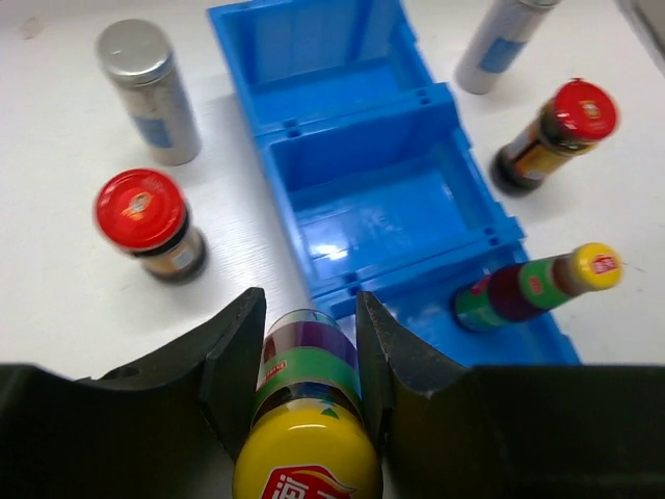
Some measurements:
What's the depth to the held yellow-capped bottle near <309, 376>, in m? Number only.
0.11
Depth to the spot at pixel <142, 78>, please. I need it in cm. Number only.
33
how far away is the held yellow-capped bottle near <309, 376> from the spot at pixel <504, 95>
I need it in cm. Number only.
57
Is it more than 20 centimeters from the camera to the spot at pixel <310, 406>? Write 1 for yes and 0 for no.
0
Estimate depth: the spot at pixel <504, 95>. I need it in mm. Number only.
552
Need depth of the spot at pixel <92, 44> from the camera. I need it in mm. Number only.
496
